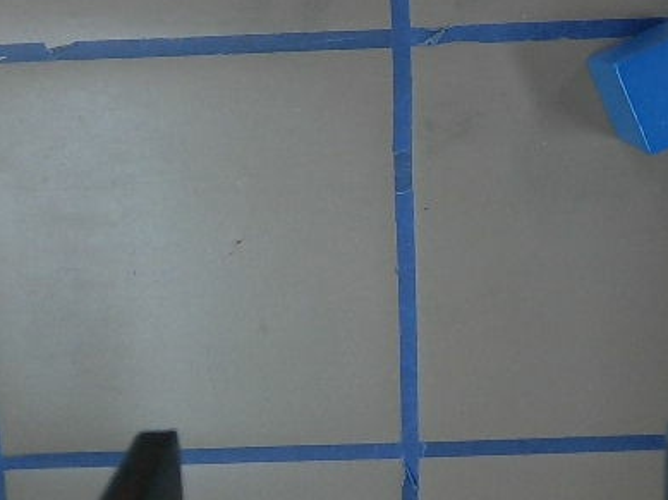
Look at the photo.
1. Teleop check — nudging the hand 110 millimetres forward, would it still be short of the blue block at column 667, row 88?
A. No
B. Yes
B
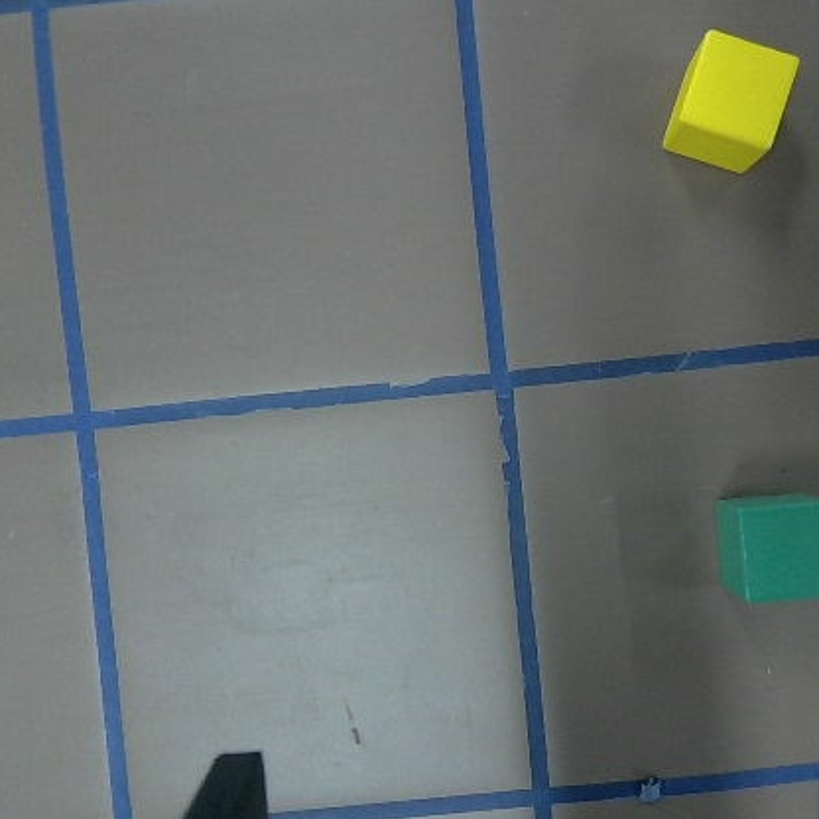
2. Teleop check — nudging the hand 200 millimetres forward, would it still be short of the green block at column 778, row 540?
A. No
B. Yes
B
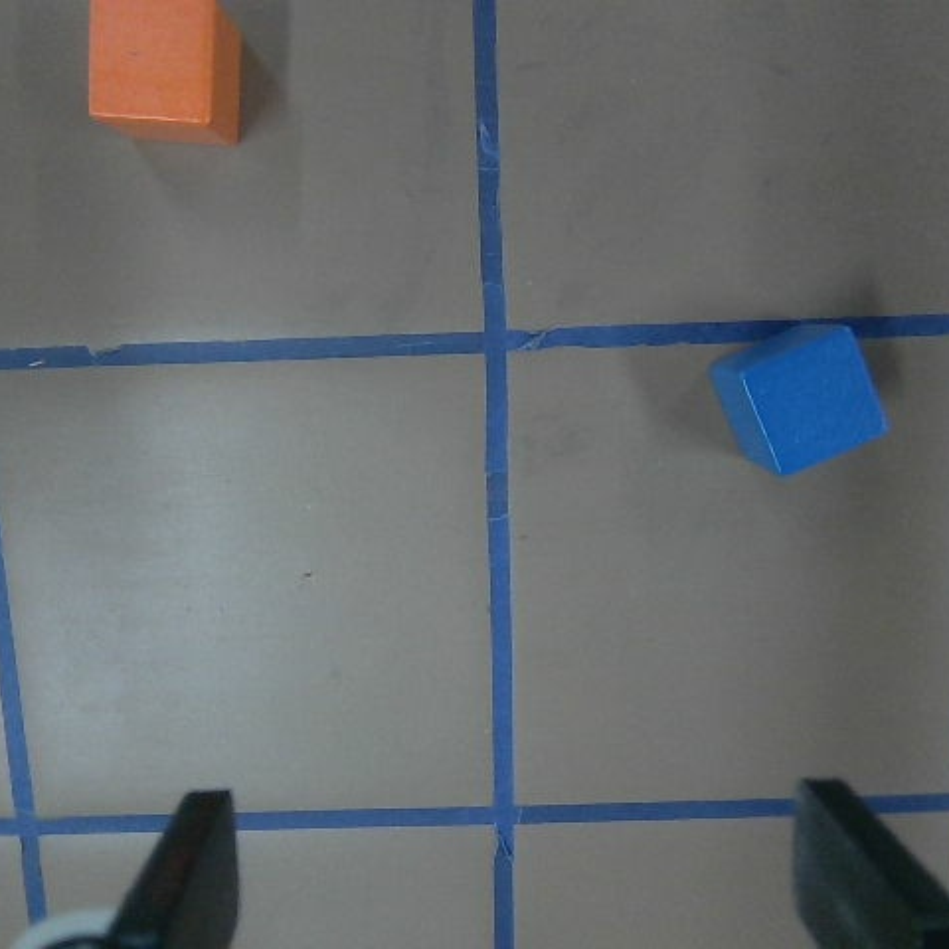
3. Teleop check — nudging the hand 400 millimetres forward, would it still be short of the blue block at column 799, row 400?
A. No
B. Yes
A
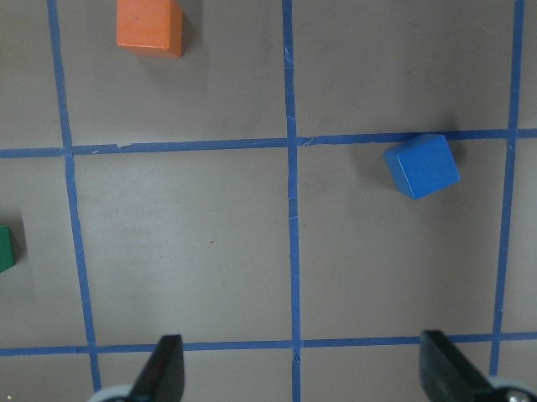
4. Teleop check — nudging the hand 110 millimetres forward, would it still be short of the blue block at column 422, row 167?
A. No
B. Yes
B
